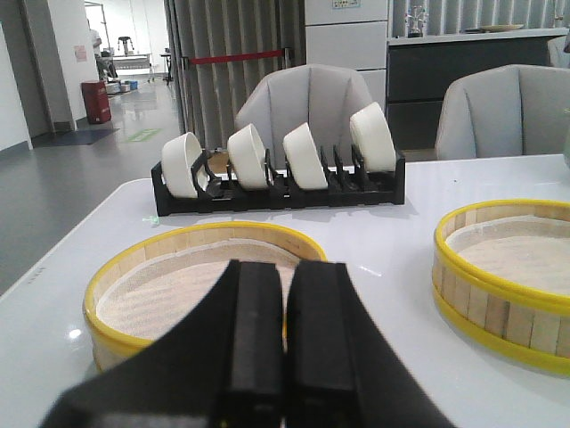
What depth would a depth sensor at the camera report for the spot at pixel x=222, y=335? (Unit: mm) Leave out the unit.

81

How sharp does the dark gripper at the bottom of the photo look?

It looks blurry and out of focus.

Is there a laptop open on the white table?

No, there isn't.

For this image, determine the depth of the spot at pixel x=28, y=366. (Unit: mm) Leave out the unit.

392

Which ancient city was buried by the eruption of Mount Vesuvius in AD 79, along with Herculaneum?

Pompeii

What's the camera's distance to the steamer basket seen at x=191, y=281? (Unit: mm) Leave out the unit.

469

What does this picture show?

A white table holds two round, shallow containers with yellowish rims and a black rack of white cups, with grey chairs behind it and a dark gripper in the foreground.

